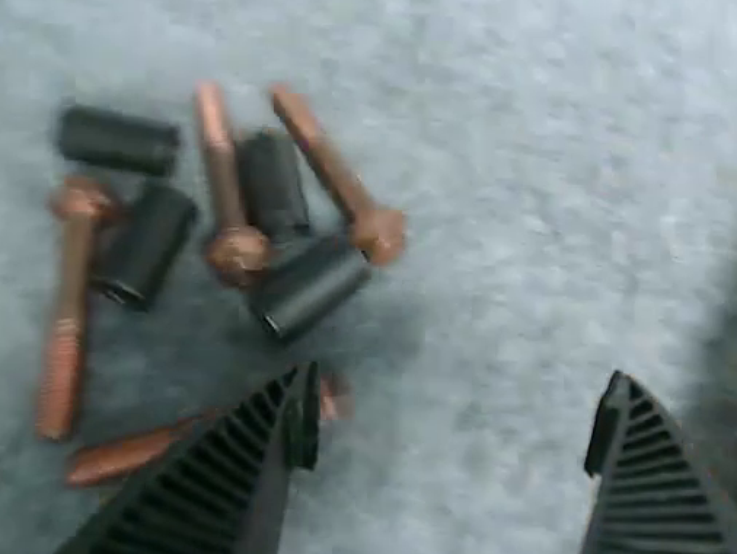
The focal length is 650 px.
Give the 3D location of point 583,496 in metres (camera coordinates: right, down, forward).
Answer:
(0.058, 0.059, 0.179)

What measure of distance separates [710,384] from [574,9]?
0.509 feet

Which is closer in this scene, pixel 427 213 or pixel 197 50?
pixel 427 213

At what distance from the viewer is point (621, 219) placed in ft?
0.721

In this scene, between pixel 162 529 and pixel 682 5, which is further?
pixel 682 5

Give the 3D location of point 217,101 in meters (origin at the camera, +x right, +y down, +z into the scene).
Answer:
(-0.051, -0.059, 0.220)

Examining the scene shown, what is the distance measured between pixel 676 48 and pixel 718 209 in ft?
0.243

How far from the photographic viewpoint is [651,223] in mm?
220

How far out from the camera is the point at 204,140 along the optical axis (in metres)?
0.212

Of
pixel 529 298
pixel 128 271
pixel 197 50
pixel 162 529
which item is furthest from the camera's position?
pixel 197 50

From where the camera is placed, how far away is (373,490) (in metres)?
0.174

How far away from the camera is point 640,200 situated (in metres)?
0.224

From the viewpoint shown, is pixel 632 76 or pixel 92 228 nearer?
pixel 92 228

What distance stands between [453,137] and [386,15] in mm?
62

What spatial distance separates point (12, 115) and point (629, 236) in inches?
8.13

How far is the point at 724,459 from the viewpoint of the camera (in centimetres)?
18.7

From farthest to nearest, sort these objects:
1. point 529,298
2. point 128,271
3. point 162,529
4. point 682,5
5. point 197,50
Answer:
1. point 682,5
2. point 197,50
3. point 529,298
4. point 128,271
5. point 162,529

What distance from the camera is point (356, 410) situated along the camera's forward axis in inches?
7.20

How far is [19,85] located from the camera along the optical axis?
22.0cm

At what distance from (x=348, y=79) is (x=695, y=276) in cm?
13.5

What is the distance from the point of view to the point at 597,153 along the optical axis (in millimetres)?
231

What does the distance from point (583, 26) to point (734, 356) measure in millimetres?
138

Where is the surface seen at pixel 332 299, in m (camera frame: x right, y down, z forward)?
(-0.010, 0.006, 0.187)
